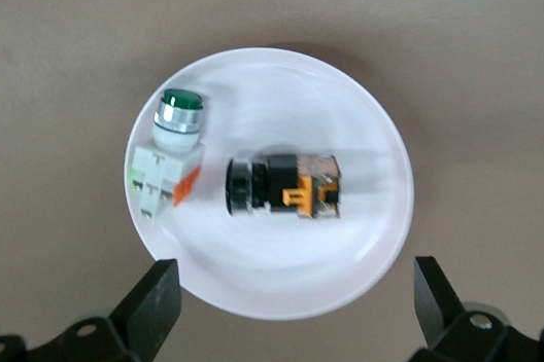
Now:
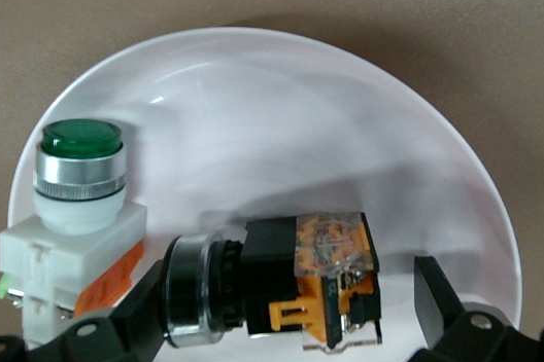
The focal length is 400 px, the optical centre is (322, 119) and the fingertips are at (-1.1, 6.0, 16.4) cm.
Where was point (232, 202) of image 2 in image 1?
[258, 145]
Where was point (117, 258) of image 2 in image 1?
[190, 171]
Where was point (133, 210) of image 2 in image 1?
[199, 145]
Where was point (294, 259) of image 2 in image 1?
[297, 170]
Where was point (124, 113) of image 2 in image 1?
[201, 88]
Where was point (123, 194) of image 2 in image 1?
[198, 134]
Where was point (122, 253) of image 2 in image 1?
[191, 170]
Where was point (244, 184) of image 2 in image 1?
[266, 135]
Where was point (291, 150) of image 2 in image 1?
[296, 117]
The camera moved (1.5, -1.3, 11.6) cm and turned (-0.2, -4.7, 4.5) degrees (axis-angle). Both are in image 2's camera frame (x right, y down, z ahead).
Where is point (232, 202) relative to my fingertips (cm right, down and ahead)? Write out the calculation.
In image 1: (258, 145)
Lens distortion: small
Corrected for the turn = (258, 145) rotated by (0.2, 4.7, -4.5) degrees = (293, 147)
Shift in x = 293 - 232 = 61 px
Pixels from centre = 293 - 322 = -29 px
Depth = (focal length · move right - pixels from centre · move ahead) / shift = (400 · 1.5 - (-29) · 11.6) / 61 = (600 - (-336.4)) / 61 = 936.4 / 61 = 15.4 cm
Right of the camera = (x - centre x) · depth / focal length = (232 - 322) · 15.4 / 400 = -3.5 cm
Down from the camera = (y - centre y) · depth / focal length = (202 - 119) · 15.4 / 400 = 3.2 cm
Offset = (right, down, depth) - fingertips = (-3.5, 3.2, 15.4) - (-1.1, 6.0, 16.4) = (-2.4, -2.8, -1.0) cm
Between the fingers? no
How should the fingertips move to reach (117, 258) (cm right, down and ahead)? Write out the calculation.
In image 1: (190, 171)
Lens distortion: small
Corrected for the turn = (190, 171) rotated by (0.2, 4.7, -4.5) degrees = (230, 177)
Shift in x = 230 - 117 = 113 px
Pixels from centre = 230 - 322 = -92 px
Depth = (focal length · move right - pixels from centre · move ahead) / shift = (400 · 1.5 - (-92) · 11.6) / 113 = (600 - (-1067.2)) / 113 = 1667.2 / 113 = 14.8 cm
Right of the camera = (x - centre x) · depth / focal length = (117 - 322) · 14.8 / 400 = -7.6 cm
Down from the camera = (y - centre y) · depth / focal length = (258 - 119) · 14.8 / 400 = 5.1 cm
Offset = (right, down, depth) - fingertips = (-7.6, 5.1, 14.8) - (-1.1, 6.0, 16.4) = (-6.5, -0.9, -1.6) cm
Between the fingers? no
